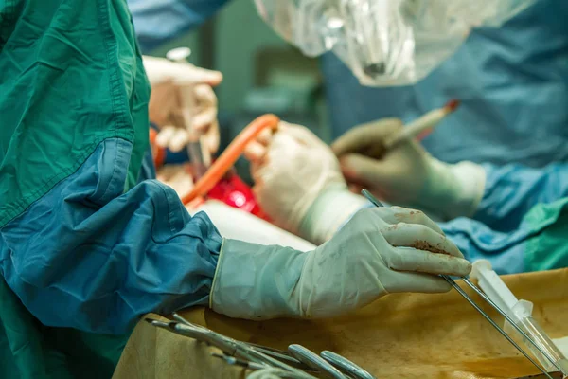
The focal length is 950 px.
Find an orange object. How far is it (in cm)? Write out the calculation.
Location: (231, 155)
Opposite edges: (185, 203), (271, 115)
Span in the image = √((271 - 185)² + (203 - 115)²) = 123 px
True span ≈ 15.2 cm
Depth = focal length · true span / span in the image = 950 · 15.2 / 123 = 117.4 cm
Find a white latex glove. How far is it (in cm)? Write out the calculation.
Location: (337, 269)
Opposite edges: (210, 294), (454, 246)
Span in the image = √((454 - 210)² + (294 - 246)²) = 249 px
True span ≈ 20.8 cm
Depth = focal length · true span / span in the image = 950 · 20.8 / 249 = 79.4 cm
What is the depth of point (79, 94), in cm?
83.3
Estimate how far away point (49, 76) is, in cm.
82.8
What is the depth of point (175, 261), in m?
0.789
